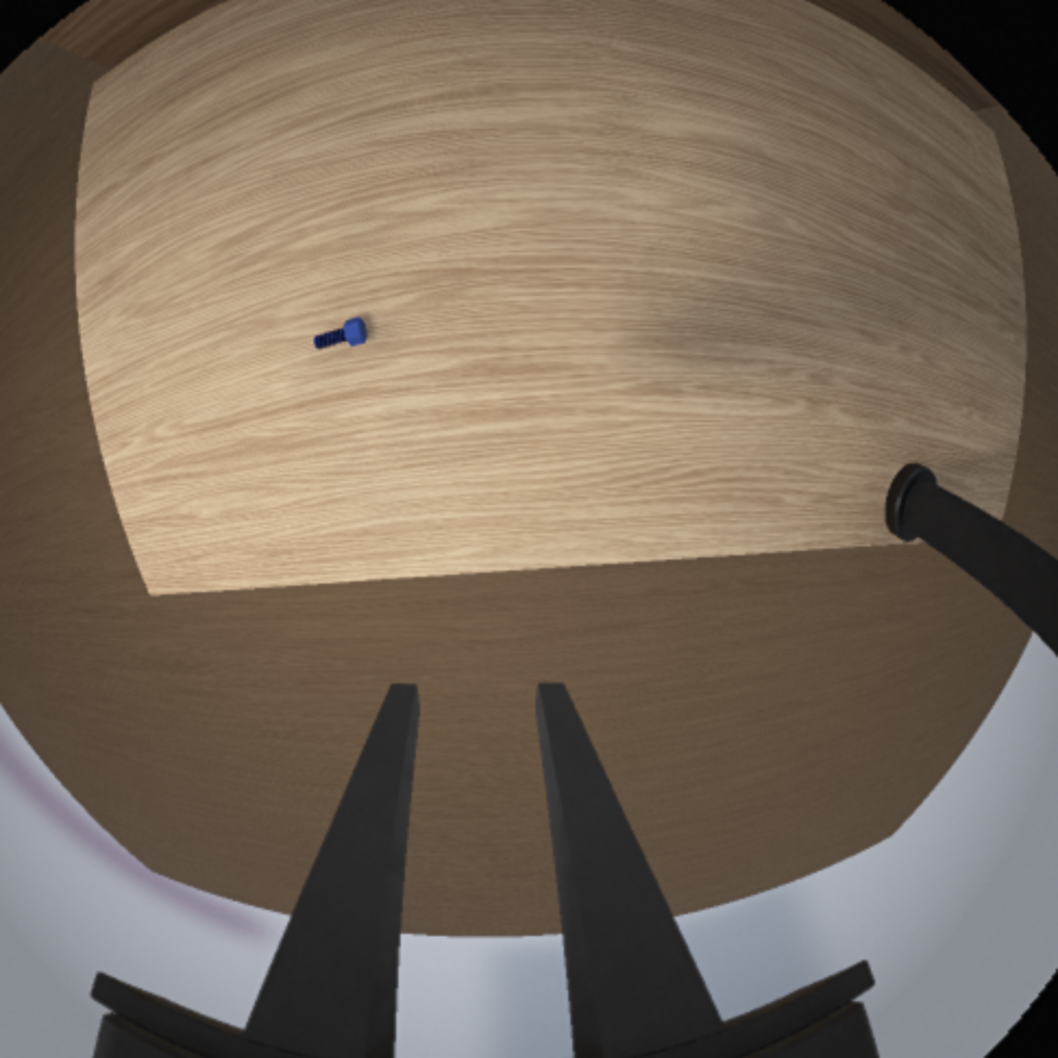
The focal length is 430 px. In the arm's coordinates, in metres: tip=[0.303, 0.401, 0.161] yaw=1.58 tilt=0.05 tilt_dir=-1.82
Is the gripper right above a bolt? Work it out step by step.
Bolt: pixel (338, 336)
Spot straight below the gripper: (489, 461)
Gap right in the image: about -0.110 m
Gap up in the image: about 0.103 m
Image right, in the arm's axes = (cos(yaw), sin(yaw)) = (cos(1.58), sin(1.58)) = (-0.009, 1.000)
Image up, in the arm's axes = (-sin(yaw), cos(yaw)) = (-1.000, -0.009)
Move = gap right * image right + gap up * image up = -0.110 * (-0.009, 1.000) + 0.103 * (-1.000, -0.009) = (-0.102, -0.111) m
New position = tip + move = (0.303, 0.401) + (-0.102, -0.111) = (0.201, 0.290) m
Distance to move = sqrt((-0.102)^2 + (-0.111)^2) = 0.151 m
Lined up (within 0.02 m)? 0.151 >= 0.02, so no
